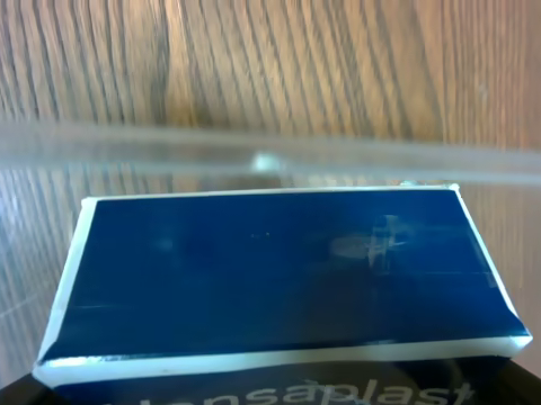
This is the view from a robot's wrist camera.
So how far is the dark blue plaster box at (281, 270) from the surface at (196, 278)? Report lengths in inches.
0.6 in.
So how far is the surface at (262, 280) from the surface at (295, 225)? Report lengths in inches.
0.5 in.
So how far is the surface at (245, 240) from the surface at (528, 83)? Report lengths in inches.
8.1 in.
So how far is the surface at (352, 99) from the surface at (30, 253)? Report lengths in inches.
5.7 in.
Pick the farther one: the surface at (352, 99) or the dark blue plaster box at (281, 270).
The surface at (352, 99).
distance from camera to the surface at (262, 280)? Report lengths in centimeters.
6.3 cm.
